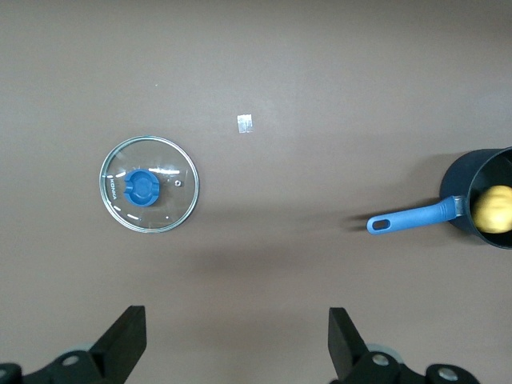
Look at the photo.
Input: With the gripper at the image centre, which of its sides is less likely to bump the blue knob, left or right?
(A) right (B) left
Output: (A)
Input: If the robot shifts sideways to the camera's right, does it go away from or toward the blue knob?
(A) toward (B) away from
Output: (B)
